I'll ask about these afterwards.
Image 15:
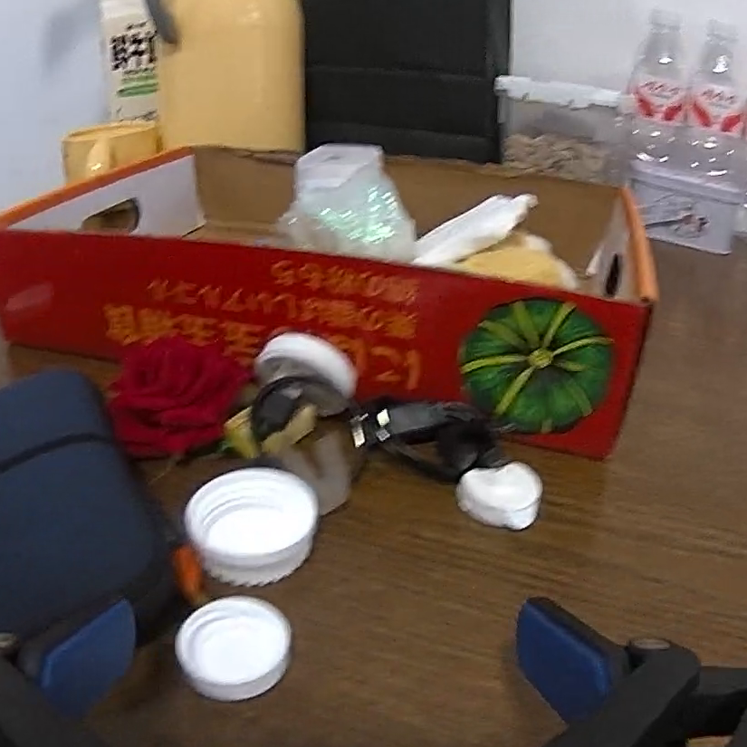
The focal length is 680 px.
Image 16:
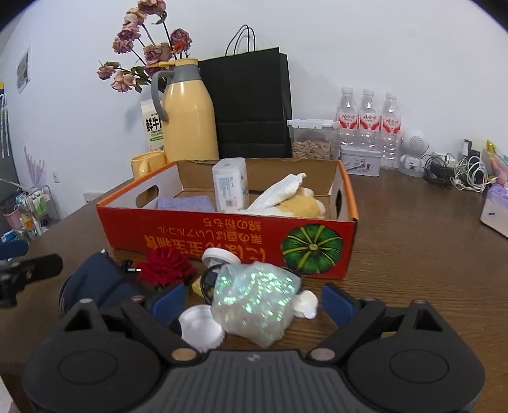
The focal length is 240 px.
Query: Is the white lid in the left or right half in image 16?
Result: right
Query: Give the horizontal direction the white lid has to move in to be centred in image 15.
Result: right
